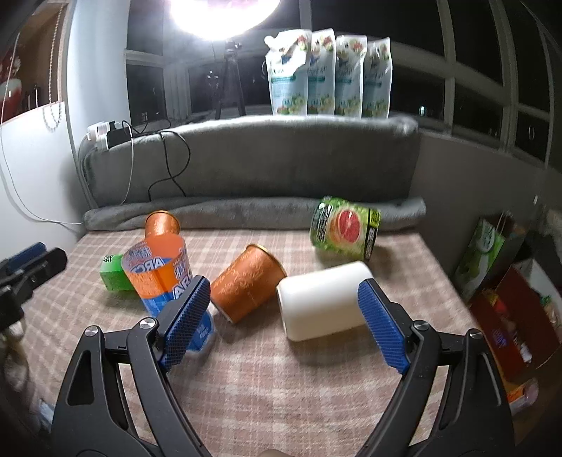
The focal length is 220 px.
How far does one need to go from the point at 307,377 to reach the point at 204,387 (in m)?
0.107

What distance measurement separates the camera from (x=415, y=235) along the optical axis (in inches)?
14.22

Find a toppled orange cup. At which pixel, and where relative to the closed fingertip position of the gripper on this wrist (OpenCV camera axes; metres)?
(245, 281), offset (-0.041, 0.029, 0.101)

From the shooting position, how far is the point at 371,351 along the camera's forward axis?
0.635ft

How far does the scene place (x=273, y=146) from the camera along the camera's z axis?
0.381 metres

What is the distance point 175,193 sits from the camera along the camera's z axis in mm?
435

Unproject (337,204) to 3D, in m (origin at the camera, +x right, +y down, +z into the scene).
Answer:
(0.081, -0.026, 0.309)

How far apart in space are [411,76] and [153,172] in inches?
52.33

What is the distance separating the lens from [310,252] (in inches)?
13.78

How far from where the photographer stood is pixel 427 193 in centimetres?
40.6

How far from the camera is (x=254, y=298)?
0.230m

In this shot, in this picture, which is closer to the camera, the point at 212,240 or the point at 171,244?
the point at 171,244

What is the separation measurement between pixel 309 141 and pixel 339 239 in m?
0.188

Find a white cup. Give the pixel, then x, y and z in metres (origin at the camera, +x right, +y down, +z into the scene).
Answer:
(323, 299), at (0.039, 0.073, 0.193)

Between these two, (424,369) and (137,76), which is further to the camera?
(137,76)

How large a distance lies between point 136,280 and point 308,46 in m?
0.512

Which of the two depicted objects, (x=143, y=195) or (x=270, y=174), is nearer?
(x=270, y=174)

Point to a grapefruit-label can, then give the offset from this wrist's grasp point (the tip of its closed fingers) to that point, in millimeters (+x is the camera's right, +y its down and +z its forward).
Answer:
(342, 229), offset (84, -27, 164)

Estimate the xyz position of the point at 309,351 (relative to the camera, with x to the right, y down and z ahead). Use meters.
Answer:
(0.030, 0.139, 0.203)

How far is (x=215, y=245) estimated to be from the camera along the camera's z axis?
376 mm
